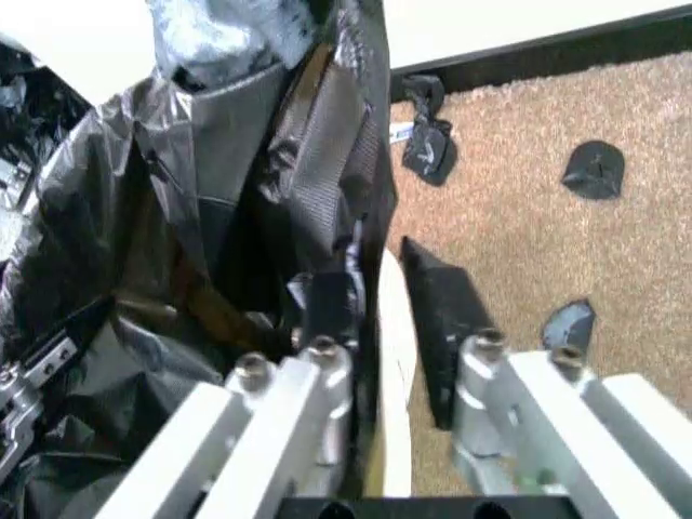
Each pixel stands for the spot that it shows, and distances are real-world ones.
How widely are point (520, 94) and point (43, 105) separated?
3.819ft

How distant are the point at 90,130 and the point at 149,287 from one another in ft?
0.279

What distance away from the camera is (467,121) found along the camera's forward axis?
0.528m

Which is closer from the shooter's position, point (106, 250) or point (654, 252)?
point (106, 250)

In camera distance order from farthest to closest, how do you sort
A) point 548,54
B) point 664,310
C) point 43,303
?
point 548,54 > point 664,310 > point 43,303

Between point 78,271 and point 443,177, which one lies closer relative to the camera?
point 78,271

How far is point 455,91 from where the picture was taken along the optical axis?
54.0cm

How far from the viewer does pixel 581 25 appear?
1.424 feet

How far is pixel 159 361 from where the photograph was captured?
242mm

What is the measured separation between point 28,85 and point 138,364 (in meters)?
1.063

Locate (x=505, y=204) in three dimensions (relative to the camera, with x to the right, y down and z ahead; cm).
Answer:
(22.1, -5.8, 47.4)

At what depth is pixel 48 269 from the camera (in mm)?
218

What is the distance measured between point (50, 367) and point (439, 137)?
1.621 feet

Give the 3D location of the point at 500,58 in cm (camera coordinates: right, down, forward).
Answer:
(21.9, -21.1, 48.6)

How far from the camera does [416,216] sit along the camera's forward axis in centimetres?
52.3

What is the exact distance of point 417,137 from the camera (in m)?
0.550

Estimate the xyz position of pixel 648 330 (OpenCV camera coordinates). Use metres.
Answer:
(0.330, 0.055, 0.375)

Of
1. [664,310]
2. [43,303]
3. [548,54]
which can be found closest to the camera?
[43,303]

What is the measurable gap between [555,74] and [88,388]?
59.2 centimetres

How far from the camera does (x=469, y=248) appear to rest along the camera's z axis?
0.479m

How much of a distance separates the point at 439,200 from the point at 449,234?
0.043m

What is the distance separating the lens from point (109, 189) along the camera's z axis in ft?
0.679

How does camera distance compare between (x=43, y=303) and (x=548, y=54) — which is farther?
(x=548, y=54)
